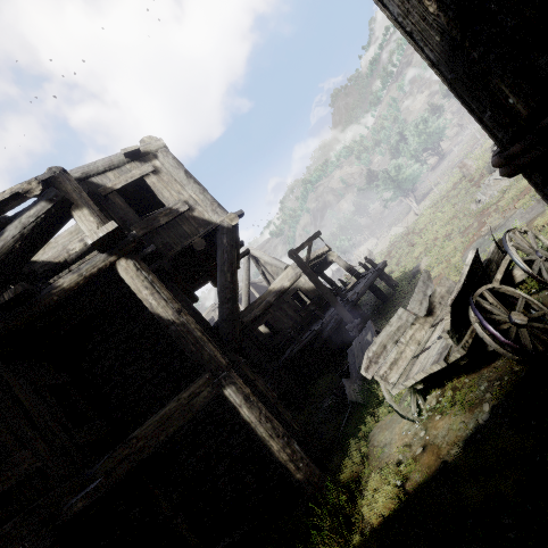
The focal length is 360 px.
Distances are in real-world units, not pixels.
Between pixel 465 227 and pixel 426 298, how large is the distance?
12.7 metres

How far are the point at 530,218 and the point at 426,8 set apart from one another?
1077cm

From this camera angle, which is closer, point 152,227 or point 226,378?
point 226,378

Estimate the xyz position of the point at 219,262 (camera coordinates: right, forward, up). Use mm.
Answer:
(-1255, 8884, 287)

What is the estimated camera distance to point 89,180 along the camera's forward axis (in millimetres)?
9074

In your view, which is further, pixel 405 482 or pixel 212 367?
pixel 212 367

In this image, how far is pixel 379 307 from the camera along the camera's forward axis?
65.9 feet

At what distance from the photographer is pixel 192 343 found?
6.11 metres

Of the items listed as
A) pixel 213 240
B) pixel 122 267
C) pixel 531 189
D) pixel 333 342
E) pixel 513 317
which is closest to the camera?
pixel 513 317

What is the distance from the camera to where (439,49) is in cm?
124

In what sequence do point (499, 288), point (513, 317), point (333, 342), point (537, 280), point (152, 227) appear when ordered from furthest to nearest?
point (333, 342) > point (152, 227) > point (537, 280) > point (499, 288) > point (513, 317)

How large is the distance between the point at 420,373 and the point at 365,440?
2.72 meters

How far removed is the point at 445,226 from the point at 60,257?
19.3 m

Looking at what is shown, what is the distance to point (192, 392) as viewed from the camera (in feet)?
19.4

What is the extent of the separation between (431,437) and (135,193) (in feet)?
30.9

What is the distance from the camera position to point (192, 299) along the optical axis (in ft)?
42.5

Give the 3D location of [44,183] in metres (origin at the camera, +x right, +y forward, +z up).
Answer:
(-3.93, 6.69, 1.57)

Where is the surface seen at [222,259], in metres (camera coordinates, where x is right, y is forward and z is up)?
(-1.20, 8.85, 0.34)

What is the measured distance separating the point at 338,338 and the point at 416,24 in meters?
18.6

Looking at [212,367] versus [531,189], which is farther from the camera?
[531,189]

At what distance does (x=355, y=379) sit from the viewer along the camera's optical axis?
1018 cm

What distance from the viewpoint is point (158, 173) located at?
9.26 m

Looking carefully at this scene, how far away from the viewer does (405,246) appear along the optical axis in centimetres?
2662
